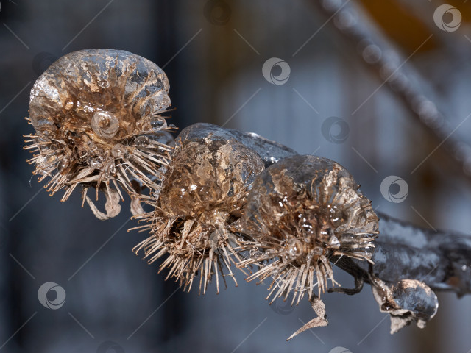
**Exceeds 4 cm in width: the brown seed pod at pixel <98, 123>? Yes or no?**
no

